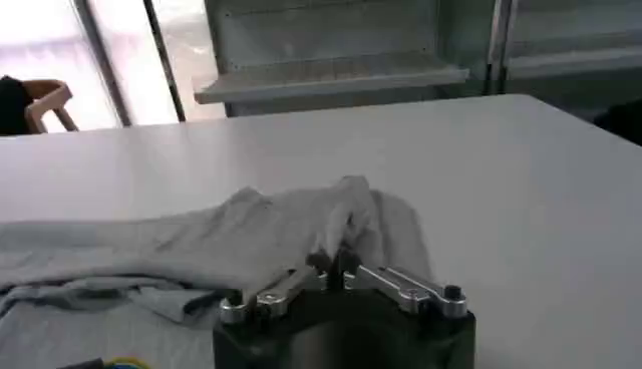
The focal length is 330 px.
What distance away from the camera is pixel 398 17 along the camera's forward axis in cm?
131.7

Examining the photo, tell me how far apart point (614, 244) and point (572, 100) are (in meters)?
1.53

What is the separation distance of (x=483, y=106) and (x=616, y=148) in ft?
0.66

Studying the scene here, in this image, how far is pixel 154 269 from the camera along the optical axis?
0.23 m

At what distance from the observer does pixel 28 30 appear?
1680mm

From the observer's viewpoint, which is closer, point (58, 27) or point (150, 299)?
point (150, 299)

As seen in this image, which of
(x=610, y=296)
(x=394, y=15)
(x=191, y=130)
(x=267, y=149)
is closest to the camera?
(x=610, y=296)

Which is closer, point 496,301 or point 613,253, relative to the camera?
point 496,301

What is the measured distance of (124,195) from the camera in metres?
0.37

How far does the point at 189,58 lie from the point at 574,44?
5.457ft

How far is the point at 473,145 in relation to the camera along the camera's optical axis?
0.40 meters

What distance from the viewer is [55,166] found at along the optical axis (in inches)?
18.30

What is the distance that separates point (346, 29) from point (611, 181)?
124.6 cm

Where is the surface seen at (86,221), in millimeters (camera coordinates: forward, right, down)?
(295, -214, 27)

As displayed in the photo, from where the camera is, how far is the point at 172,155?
0.46 metres

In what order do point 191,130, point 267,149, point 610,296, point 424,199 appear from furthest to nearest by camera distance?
point 191,130
point 267,149
point 424,199
point 610,296

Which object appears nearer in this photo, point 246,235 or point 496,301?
point 496,301

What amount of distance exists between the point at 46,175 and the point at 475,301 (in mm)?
527

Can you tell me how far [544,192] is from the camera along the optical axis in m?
0.29

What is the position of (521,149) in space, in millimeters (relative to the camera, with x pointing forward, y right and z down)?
(375, 223, -47)

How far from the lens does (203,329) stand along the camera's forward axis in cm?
19.4

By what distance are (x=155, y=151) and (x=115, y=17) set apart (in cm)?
155.2

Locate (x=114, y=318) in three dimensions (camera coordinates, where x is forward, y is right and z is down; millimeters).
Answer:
(208, -133, 81)
